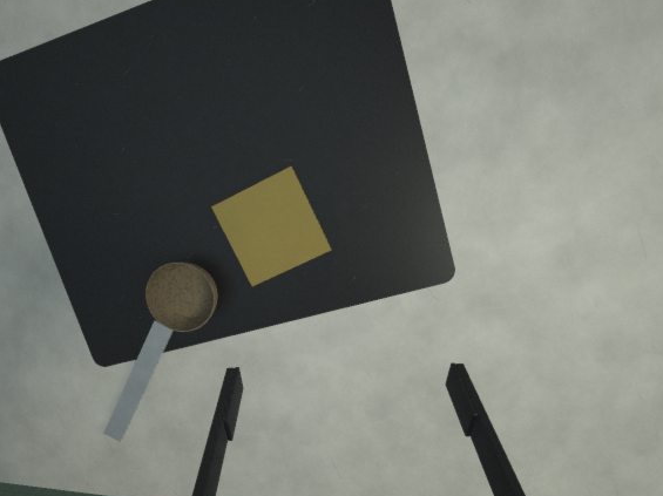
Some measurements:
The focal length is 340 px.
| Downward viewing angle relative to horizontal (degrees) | 81 |
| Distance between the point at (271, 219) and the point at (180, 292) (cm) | 14.5 |
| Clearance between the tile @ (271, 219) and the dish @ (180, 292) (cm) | 3.6 |
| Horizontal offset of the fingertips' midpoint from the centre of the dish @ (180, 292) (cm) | 19.2 |
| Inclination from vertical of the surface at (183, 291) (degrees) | 90 |
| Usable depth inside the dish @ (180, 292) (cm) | 2.5 |
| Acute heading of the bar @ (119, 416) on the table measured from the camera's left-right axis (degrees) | 62 |
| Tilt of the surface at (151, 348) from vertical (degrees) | 90 |
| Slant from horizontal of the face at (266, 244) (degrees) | 0 |
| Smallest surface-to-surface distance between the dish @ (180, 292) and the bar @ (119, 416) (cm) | 1.9 |
